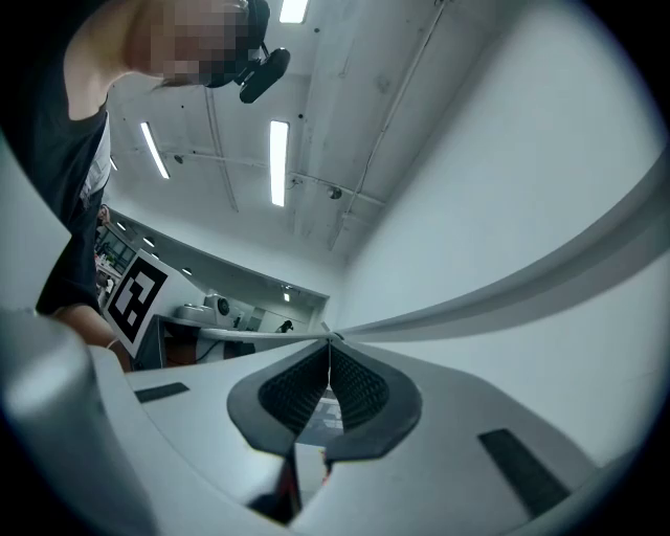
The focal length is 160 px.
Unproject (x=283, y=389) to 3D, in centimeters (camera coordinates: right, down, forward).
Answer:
(-2.3, 6.2, 6.3)

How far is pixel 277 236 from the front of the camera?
343.7 cm

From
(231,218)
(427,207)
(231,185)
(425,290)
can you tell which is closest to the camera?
(425,290)

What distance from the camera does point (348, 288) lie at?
273.8cm

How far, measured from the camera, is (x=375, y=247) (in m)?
2.02

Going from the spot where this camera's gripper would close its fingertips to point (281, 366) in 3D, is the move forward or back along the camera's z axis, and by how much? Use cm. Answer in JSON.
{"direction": "back", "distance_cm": 3.8}

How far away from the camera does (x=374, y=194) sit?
2.06 meters

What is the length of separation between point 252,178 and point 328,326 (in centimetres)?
315.9

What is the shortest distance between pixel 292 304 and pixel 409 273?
3.96 metres

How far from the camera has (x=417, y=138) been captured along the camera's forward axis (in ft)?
4.23

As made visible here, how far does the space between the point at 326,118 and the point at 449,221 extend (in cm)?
179.8

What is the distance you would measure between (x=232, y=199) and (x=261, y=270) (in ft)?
5.89

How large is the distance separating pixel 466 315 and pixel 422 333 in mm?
356

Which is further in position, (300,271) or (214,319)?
(300,271)

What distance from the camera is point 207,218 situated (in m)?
3.14

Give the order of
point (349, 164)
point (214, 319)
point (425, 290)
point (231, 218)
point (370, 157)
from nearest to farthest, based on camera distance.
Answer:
1. point (214, 319)
2. point (425, 290)
3. point (370, 157)
4. point (349, 164)
5. point (231, 218)

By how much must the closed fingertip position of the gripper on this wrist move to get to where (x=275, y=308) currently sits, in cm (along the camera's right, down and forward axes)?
(-156.8, 125.7, 421.2)

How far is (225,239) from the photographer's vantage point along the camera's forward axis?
3.09 metres

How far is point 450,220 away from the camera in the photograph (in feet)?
2.61

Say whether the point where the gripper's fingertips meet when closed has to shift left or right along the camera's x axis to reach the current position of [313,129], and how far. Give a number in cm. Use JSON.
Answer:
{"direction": "left", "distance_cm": 19.6}

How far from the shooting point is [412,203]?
4.377 ft

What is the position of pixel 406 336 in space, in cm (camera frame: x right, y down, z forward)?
(58.4, 56.8, 108.2)

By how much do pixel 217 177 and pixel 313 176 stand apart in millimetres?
2347

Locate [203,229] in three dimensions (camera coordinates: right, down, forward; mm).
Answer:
(-2906, -756, 3013)

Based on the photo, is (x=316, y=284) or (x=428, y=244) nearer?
(x=428, y=244)

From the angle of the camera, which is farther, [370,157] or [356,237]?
[356,237]

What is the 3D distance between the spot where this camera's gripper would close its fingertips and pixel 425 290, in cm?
95.8
